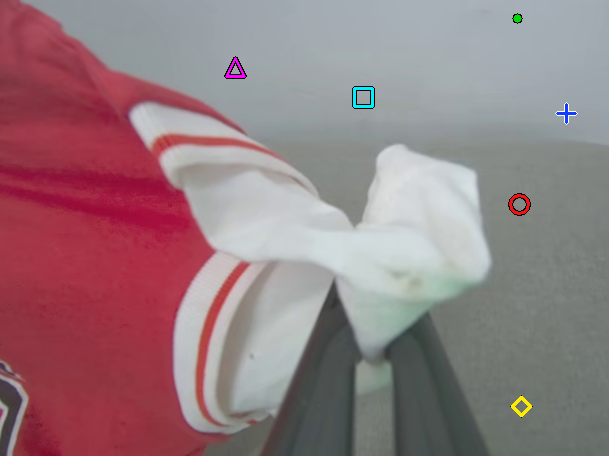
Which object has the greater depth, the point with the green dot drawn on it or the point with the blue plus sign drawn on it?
point with the blue plus sign drawn on it
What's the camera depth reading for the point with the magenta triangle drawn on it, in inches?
19.4
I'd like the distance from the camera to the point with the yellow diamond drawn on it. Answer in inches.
8.4
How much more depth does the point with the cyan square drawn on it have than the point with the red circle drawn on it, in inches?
7.2
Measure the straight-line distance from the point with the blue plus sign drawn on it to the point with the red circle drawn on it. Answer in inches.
10.3
